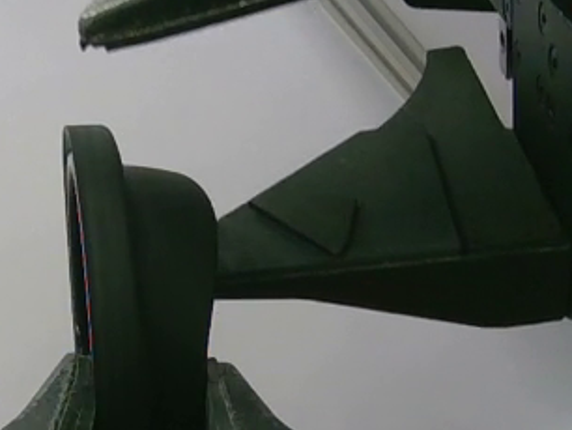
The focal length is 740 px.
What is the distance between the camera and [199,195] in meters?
0.139

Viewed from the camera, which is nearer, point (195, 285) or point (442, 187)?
point (195, 285)

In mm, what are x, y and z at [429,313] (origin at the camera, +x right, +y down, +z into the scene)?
(29, 20, 156)

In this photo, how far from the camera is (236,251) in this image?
155 millimetres

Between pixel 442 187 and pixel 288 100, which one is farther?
pixel 288 100

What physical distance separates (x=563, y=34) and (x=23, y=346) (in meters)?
0.503

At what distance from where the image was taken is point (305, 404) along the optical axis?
64.2 cm

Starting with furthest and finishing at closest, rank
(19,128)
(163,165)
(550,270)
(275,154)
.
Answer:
1. (275,154)
2. (163,165)
3. (19,128)
4. (550,270)

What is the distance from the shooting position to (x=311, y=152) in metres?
0.682

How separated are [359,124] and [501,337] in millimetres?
247

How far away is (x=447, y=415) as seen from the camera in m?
0.699

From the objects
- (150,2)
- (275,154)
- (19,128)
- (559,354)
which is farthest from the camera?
(559,354)

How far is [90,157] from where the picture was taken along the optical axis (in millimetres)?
123

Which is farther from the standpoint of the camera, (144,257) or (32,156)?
(32,156)

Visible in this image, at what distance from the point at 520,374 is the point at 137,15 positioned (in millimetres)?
693

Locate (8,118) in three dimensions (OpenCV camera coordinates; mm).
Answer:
(-224, -79, 577)

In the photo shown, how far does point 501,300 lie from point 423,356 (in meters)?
0.561

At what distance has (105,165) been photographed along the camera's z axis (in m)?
0.122

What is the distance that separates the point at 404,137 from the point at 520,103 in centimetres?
2.5

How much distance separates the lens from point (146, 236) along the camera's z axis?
0.411 ft

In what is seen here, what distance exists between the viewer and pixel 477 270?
0.492ft

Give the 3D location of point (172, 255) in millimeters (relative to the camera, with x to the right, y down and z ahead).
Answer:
(-20, 7, 127)

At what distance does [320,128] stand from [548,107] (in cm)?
54.0
